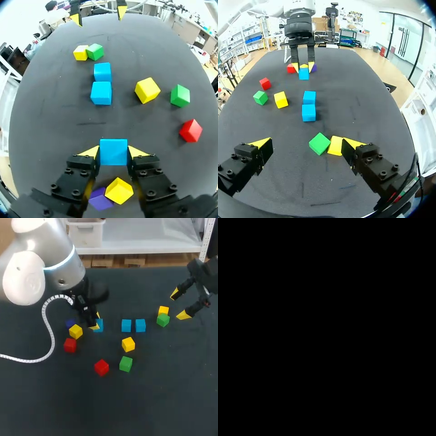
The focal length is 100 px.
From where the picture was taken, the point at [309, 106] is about 8.6 inches away.
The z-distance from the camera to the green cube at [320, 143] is 6.6 inches.
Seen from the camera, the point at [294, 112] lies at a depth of 9.4 inches.
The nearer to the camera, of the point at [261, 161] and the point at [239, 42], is the point at [261, 161].
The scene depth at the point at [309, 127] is 8.6 inches.
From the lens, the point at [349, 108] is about 10.5 inches away.
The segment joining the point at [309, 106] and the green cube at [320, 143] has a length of 3.6 inches.
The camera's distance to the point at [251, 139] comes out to 6.7 inches.
